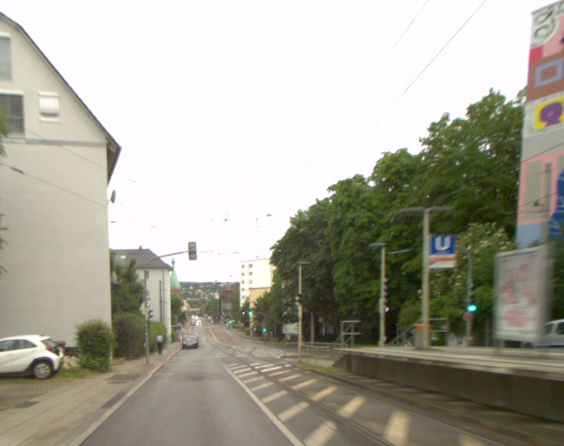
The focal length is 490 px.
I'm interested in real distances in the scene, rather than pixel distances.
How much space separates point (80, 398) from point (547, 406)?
985cm

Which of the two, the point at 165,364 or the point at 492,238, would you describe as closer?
the point at 165,364

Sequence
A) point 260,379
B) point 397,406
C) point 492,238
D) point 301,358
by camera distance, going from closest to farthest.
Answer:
point 397,406, point 260,379, point 301,358, point 492,238

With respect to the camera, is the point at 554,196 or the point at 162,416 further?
the point at 554,196

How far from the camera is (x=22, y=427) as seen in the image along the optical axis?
7494mm

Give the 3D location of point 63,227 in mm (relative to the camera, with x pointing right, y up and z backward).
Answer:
(-10886, -78, -23330)

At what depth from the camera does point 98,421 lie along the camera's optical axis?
8.50 m

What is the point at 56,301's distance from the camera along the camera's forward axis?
2256cm

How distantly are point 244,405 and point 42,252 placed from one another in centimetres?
1823

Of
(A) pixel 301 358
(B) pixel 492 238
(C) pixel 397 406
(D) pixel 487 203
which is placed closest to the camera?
(C) pixel 397 406

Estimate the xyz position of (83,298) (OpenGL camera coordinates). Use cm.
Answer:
(-1000, -359, -2317)

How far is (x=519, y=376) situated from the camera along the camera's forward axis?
335 inches

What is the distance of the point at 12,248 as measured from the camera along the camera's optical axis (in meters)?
22.2

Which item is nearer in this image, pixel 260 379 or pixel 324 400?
pixel 324 400

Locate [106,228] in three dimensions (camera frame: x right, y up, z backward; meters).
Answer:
(-8.97, -0.15, -24.15)

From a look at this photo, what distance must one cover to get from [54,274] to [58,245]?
1468 millimetres

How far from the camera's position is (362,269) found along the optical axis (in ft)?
149

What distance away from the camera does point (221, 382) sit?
12066 millimetres

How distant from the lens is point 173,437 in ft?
23.6

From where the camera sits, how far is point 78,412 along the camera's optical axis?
9.36 metres

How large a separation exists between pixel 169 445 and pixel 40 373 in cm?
1045

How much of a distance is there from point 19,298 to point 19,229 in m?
3.35

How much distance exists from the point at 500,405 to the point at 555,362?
5.77ft
